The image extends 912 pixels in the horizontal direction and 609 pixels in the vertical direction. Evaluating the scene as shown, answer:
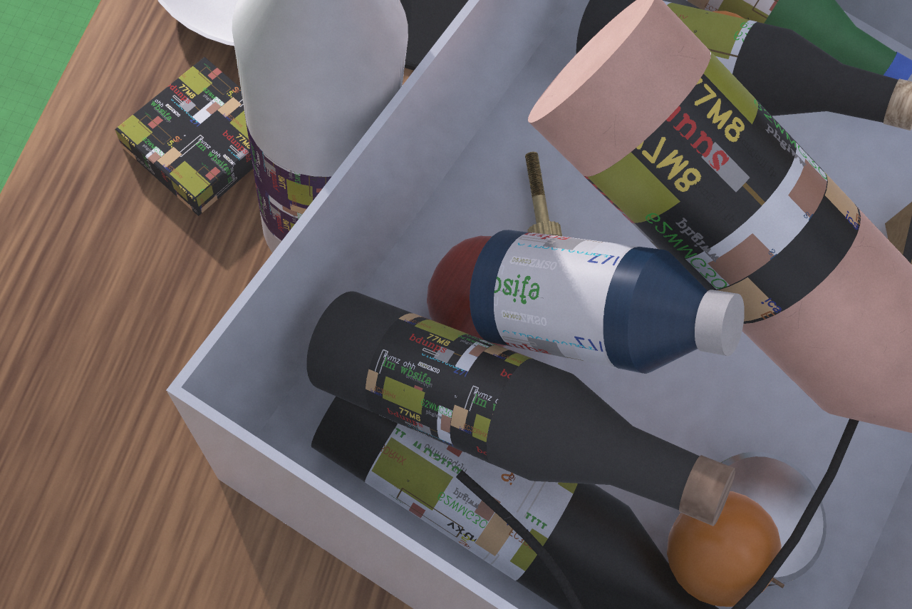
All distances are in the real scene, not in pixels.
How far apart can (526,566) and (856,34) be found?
48.6 centimetres

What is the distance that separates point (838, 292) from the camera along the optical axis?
500 mm

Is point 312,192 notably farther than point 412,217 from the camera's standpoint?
No

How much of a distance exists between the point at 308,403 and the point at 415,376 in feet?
0.548

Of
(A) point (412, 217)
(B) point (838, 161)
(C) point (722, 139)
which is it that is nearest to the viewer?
(C) point (722, 139)

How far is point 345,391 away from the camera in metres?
0.553

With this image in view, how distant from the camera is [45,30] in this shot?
157.1cm

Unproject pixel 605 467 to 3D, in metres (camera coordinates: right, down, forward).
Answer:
(0.074, 0.081, 0.496)

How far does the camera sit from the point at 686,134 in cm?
47.5

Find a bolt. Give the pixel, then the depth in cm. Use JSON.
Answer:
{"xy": [539, 199], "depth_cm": 72.5}

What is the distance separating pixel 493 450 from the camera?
0.512 m

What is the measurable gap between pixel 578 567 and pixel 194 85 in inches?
16.71

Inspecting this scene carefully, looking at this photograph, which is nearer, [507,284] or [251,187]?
[507,284]

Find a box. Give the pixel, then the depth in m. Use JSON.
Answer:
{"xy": [192, 136], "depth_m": 0.702}

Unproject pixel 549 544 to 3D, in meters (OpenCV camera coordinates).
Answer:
(0.055, 0.140, 0.584)

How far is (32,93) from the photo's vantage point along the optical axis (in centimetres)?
153.1

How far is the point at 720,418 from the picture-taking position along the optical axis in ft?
2.301

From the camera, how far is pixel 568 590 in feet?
1.830

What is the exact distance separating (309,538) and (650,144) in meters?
0.333
